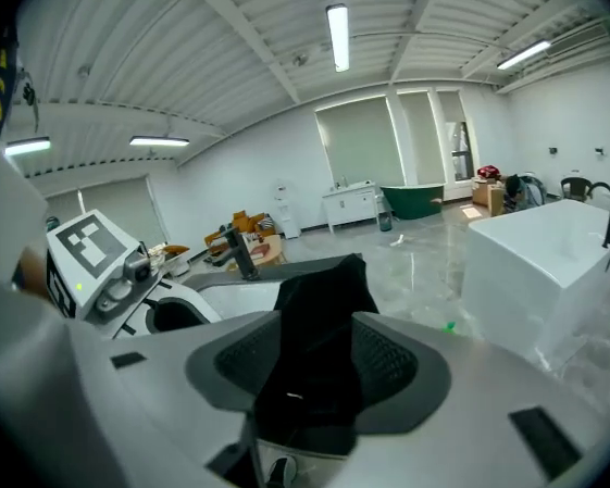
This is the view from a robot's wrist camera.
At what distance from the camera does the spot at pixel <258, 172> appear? 141.0 in
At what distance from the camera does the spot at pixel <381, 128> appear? 108.1 in
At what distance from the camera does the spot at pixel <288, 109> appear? 110.7 in
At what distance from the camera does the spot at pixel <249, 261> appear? 23.0 in
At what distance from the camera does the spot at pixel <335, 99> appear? 104.9 in
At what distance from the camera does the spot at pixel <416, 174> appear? 114.1 in
